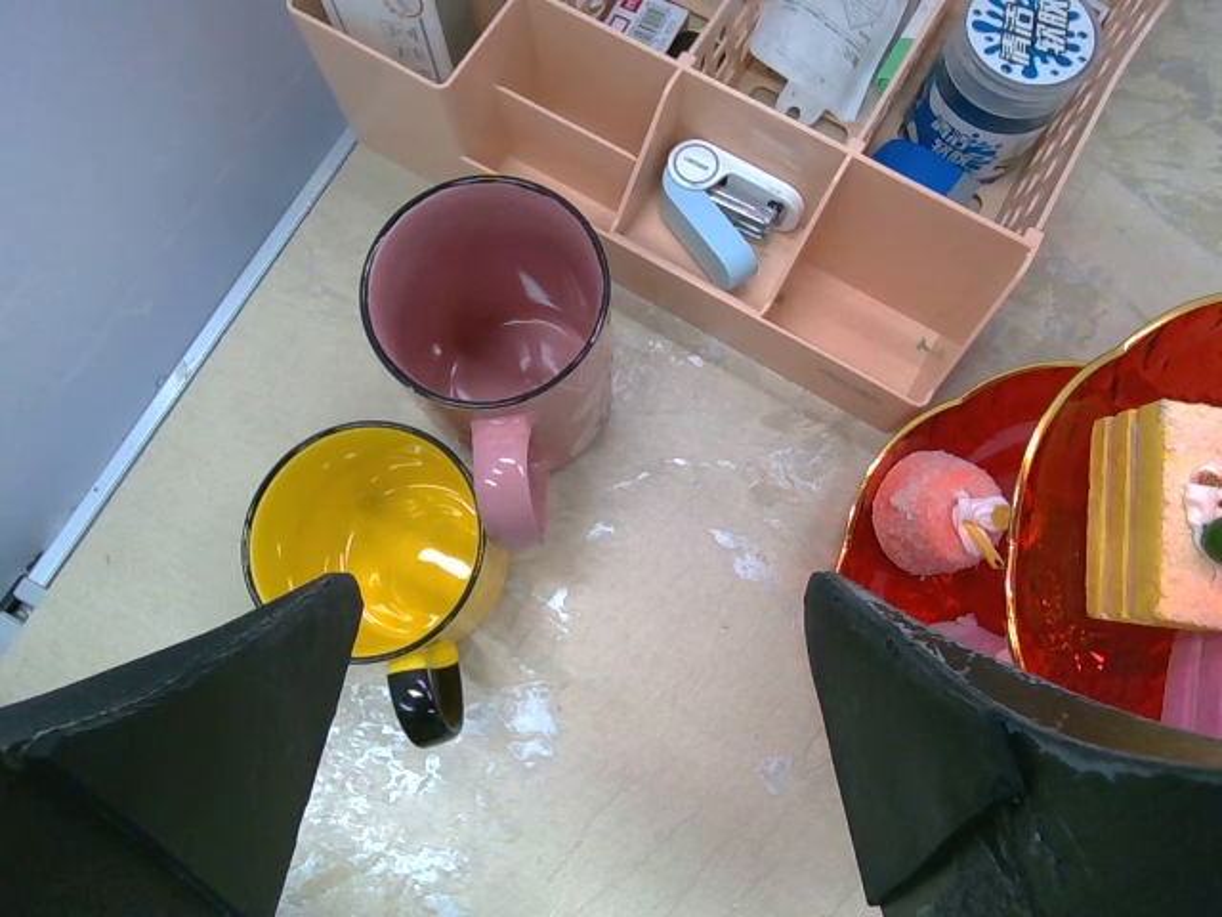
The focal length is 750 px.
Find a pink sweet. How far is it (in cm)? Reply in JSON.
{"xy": [919, 491], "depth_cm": 30.7}
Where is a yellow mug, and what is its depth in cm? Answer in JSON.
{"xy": [371, 501], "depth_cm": 33.6}
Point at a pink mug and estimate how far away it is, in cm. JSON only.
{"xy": [485, 281], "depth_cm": 31.9}
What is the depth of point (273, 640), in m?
0.111
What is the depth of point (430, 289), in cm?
29.9
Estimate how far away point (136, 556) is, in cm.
35.0
